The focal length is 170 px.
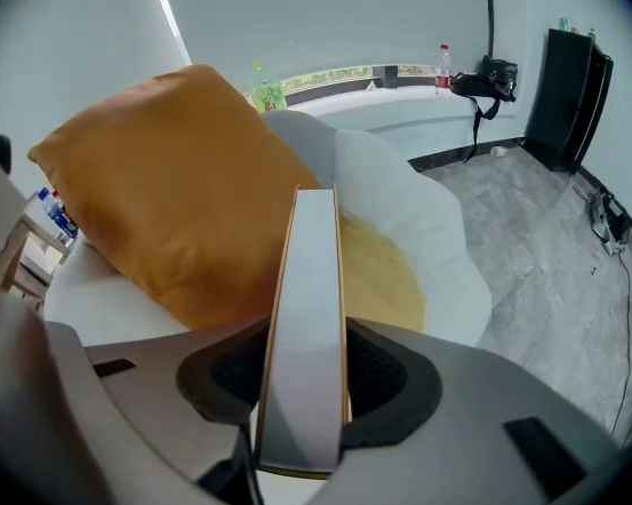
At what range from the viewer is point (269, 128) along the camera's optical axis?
270 millimetres

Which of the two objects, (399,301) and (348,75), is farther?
(348,75)

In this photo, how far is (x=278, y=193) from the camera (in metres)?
0.26

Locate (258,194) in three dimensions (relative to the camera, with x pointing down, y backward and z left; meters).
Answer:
(-0.083, -0.233, 0.083)

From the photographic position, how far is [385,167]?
38.2 cm

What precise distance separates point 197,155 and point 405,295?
1.277 feet

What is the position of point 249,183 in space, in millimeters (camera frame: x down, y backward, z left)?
(-97, -224, 95)

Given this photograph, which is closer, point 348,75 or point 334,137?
point 334,137

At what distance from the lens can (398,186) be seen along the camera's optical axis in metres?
0.37

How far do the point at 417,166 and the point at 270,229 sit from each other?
853mm

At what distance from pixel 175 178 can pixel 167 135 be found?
0.06 meters

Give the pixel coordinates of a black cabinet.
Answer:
(568,96)

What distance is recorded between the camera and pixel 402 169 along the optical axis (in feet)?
1.24

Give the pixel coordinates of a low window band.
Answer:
[342, 75]

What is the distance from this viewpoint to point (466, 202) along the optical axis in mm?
612

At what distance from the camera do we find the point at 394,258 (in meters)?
0.33

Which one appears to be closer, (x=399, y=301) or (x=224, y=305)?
(x=224, y=305)

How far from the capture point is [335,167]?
40.5cm

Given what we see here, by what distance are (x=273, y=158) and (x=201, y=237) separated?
0.569ft
